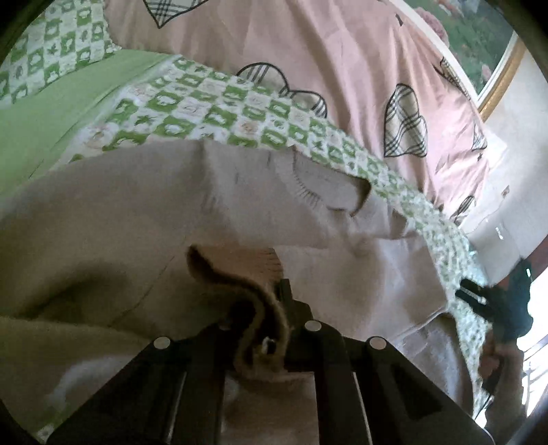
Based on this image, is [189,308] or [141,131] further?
[141,131]

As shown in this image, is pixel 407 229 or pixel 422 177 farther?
pixel 422 177

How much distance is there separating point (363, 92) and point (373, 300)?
0.397 metres

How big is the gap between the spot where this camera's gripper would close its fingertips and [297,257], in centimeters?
6.3

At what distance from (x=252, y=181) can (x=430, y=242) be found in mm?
437

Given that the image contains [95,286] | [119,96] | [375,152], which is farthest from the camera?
[375,152]

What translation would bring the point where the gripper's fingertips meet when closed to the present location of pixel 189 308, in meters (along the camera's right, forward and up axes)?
(-0.051, -0.009, -0.015)

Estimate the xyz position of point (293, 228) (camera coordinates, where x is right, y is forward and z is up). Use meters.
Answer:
(0.023, 0.205, 0.002)

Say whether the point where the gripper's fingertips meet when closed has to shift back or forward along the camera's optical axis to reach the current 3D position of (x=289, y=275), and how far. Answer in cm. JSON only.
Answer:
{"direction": "forward", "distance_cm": 4.1}

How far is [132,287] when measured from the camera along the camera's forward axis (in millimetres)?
113

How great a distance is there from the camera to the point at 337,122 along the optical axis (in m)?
0.402

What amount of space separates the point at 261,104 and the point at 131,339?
1.193ft

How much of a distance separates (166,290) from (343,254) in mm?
179

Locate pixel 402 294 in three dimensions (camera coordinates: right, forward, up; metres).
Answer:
(0.189, 0.249, -0.092)

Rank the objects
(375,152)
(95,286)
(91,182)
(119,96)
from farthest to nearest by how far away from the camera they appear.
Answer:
(375,152) > (119,96) > (91,182) > (95,286)

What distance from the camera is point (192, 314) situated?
0.120 metres

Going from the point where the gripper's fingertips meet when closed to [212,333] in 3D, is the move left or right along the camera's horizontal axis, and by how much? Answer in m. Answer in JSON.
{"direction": "left", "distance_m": 0.023}

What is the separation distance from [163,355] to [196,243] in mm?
96

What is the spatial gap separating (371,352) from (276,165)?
0.212 meters

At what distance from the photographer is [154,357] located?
61 millimetres

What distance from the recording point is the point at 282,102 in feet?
1.102

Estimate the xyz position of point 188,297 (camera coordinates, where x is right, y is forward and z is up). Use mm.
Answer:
(-53, 125, -44)

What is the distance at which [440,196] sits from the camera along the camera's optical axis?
55.0cm

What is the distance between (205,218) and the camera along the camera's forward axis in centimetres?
16.3

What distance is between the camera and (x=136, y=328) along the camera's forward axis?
3.96 inches

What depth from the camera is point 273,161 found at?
236mm
